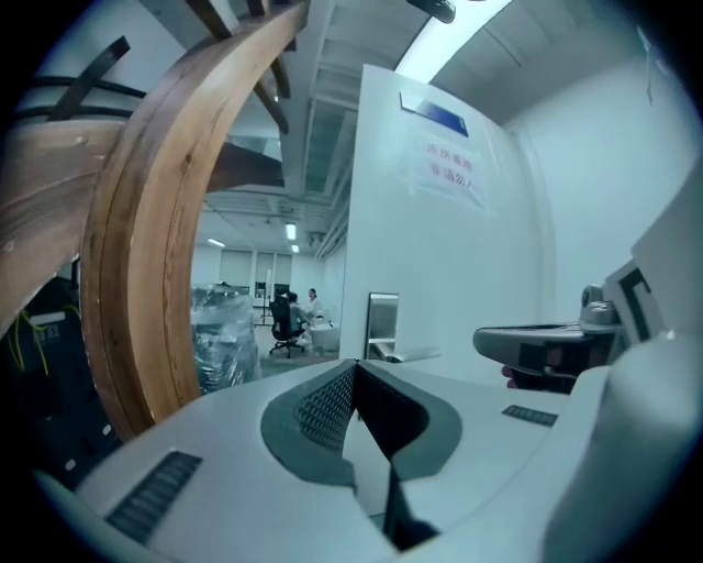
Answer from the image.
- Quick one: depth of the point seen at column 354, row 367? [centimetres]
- approx. 9.8 centimetres
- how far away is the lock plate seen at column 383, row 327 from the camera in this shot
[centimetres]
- approx. 34.9 centimetres
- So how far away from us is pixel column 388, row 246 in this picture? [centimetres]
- approx. 35.5 centimetres
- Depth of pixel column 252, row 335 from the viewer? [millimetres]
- approx. 877 millimetres
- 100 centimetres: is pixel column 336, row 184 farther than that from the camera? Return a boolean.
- true
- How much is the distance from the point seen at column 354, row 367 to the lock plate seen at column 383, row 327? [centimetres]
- approx. 26.4 centimetres
